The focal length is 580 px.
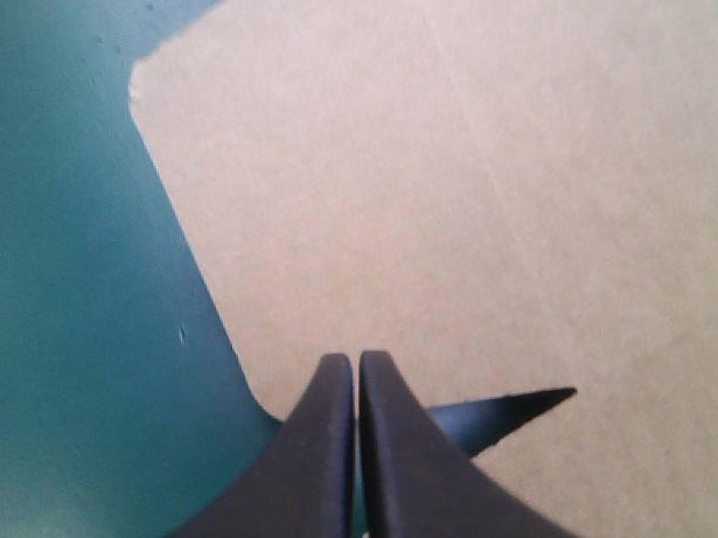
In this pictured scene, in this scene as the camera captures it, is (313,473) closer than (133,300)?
Yes

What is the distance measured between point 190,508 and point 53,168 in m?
0.154

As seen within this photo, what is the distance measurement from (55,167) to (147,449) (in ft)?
0.418

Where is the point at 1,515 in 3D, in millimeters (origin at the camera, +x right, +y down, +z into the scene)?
(-129, 89, 213)

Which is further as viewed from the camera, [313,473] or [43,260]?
[43,260]

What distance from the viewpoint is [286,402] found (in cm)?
23.5

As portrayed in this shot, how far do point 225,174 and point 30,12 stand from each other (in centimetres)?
12.9

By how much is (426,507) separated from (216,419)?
0.179 meters

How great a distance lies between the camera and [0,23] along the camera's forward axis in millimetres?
268

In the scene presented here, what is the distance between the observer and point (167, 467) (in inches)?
8.82

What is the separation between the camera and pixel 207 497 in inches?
8.78

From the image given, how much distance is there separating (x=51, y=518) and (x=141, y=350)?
0.216 ft

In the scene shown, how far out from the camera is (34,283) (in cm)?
23.7

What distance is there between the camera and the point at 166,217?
0.251 metres

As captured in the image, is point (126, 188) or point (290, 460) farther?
point (126, 188)

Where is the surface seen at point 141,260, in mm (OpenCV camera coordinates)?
(-92, -4, 244)

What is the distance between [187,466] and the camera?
225 millimetres

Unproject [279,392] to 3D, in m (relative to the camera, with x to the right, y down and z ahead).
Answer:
(-0.032, 0.050, 0.236)

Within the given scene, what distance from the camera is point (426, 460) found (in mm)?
79

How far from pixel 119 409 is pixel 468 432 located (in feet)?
0.456

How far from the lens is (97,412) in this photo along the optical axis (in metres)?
0.226
